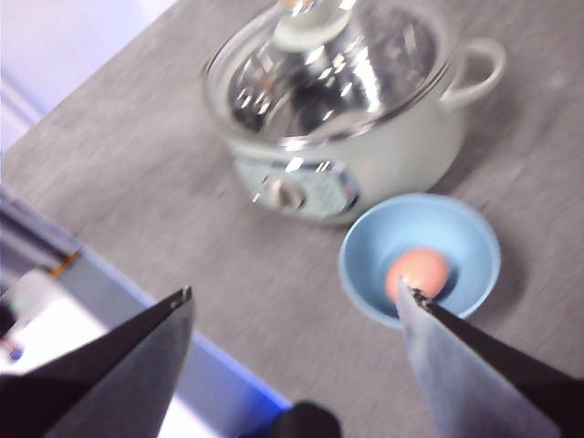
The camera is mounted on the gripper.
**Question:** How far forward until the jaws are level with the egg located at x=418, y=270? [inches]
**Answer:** 7.3

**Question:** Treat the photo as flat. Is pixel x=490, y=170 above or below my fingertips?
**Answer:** above

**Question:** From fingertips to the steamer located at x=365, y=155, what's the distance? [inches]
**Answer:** 8.5

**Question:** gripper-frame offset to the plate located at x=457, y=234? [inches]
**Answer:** 5.4 to the right, 2.8 down, 8.4 forward

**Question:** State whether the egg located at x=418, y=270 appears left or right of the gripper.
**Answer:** right

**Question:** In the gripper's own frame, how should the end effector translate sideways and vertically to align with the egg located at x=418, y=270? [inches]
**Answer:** 3.9 to the right, 3.6 down

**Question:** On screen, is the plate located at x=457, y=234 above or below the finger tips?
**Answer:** above

